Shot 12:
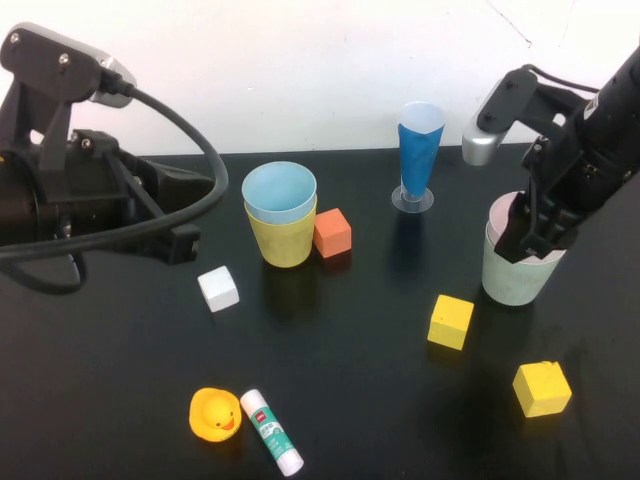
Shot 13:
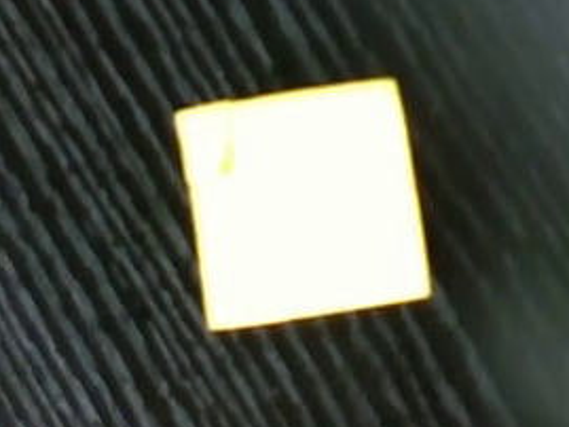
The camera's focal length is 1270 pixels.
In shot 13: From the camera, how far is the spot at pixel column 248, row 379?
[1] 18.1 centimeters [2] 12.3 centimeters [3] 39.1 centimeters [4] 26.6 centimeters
4
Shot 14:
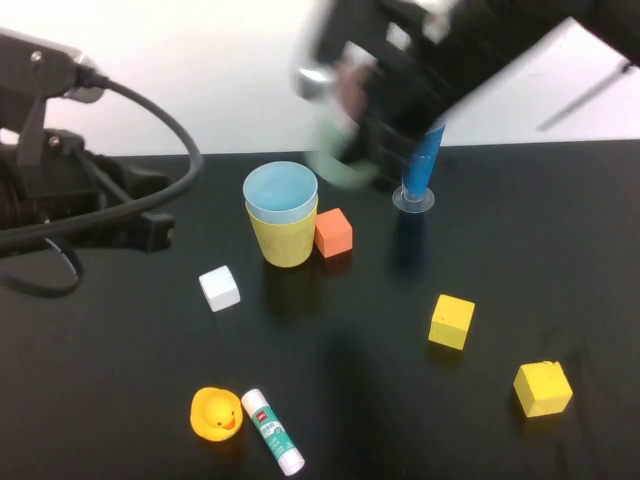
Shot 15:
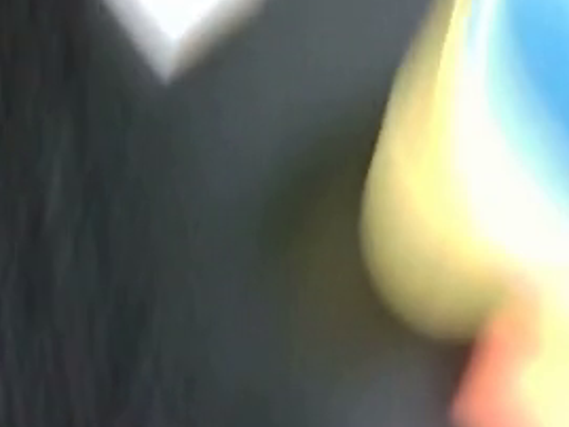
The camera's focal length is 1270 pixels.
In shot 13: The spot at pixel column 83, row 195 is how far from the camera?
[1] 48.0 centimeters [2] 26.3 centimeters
2
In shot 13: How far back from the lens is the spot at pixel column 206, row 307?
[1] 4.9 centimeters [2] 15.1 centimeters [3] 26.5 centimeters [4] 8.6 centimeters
3
